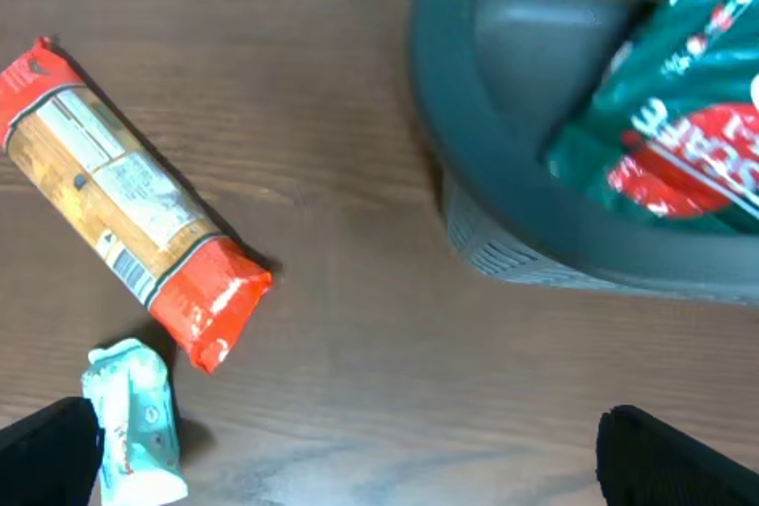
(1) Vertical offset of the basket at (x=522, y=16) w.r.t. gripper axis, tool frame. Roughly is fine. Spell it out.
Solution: Up: five centimetres.
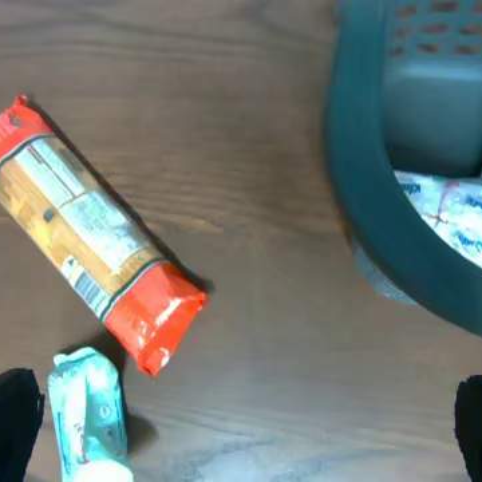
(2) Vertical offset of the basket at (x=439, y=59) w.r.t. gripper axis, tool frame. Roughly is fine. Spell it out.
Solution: Up: five centimetres.
